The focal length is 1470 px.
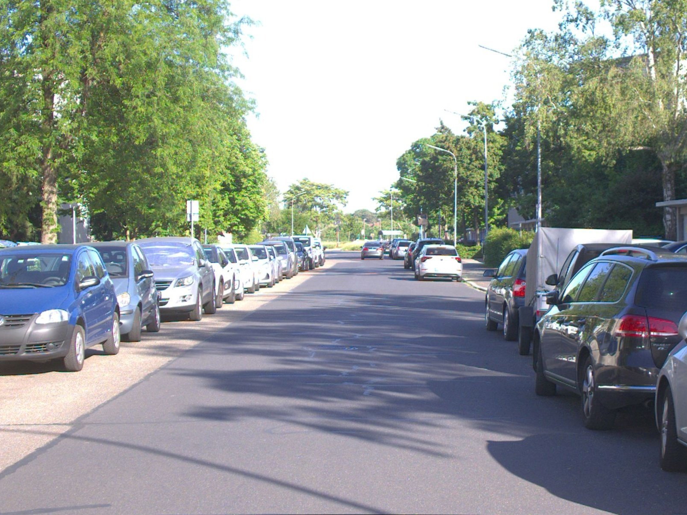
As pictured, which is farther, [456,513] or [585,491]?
[585,491]

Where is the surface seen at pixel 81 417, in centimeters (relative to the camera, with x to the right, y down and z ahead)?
(-233, 141, 1310)

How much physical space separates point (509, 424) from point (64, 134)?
47.2 meters

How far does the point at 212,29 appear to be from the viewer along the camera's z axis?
52071 millimetres

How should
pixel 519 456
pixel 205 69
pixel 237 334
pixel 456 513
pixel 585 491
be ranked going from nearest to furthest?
1. pixel 456 513
2. pixel 585 491
3. pixel 519 456
4. pixel 237 334
5. pixel 205 69

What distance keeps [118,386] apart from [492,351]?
6.25 m

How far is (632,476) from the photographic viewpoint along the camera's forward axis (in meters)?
9.76

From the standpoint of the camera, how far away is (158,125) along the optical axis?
53.0 m

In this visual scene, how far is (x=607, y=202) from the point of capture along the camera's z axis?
79.1 metres

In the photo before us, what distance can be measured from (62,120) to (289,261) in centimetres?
1055

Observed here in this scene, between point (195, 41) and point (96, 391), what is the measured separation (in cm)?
3865

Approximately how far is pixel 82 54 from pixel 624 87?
65.3ft

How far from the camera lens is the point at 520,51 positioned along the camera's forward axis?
57119mm

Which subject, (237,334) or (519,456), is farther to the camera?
(237,334)

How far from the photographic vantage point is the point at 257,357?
1894cm

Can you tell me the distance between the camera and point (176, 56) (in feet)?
168

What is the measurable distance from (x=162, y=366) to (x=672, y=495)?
10.0 m

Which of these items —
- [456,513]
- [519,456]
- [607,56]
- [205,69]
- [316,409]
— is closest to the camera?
[456,513]

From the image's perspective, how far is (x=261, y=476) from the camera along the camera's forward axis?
31.1 feet

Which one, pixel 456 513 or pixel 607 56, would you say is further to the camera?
pixel 607 56

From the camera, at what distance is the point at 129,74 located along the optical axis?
171 ft

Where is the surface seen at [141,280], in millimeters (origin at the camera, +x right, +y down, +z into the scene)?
(-3154, 349, 22954)

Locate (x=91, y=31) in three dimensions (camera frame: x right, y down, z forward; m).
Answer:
(-9.00, -8.02, 52.50)
